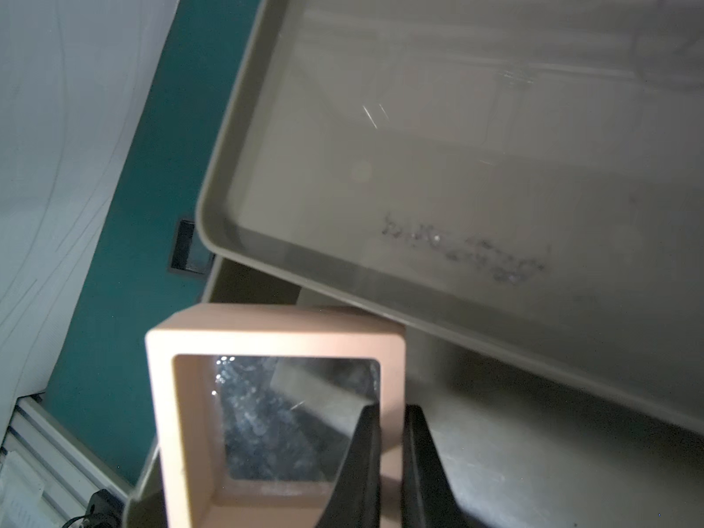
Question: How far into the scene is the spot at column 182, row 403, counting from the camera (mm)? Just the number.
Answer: 91

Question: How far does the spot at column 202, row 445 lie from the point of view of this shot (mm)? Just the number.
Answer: 99

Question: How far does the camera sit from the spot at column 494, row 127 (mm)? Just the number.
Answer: 84

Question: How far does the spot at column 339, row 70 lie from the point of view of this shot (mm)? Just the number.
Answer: 104

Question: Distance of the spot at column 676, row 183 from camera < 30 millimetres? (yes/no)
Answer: No.

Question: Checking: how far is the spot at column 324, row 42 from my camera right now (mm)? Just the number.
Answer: 106

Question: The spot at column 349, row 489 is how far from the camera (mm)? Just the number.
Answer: 64

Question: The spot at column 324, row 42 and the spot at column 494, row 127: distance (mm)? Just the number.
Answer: 67

